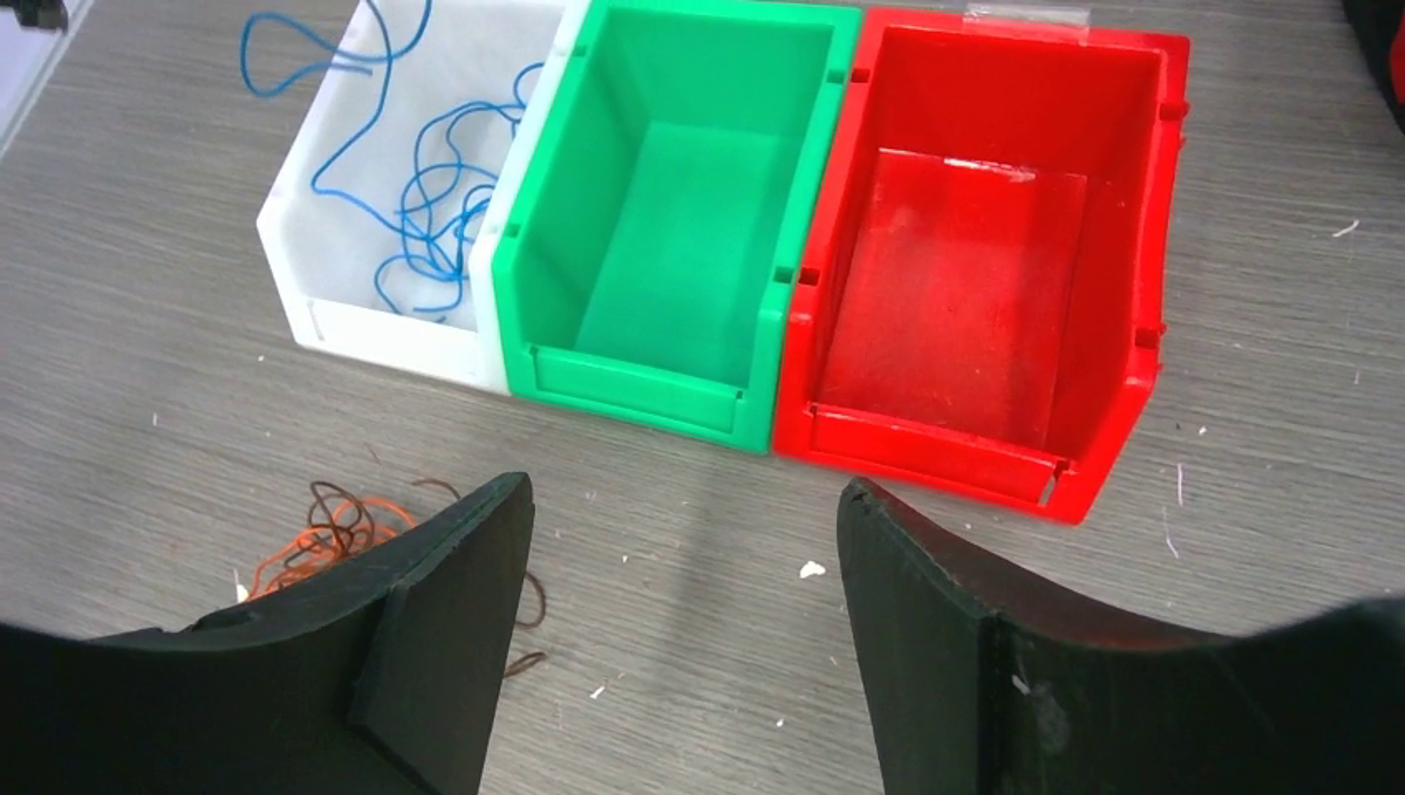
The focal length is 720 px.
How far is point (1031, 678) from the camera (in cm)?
6.6
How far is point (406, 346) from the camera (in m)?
0.33
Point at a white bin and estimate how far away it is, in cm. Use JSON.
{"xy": [489, 37], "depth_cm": 35.4}
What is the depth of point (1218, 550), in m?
0.28
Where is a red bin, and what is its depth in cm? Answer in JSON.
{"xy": [973, 355], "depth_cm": 31.8}
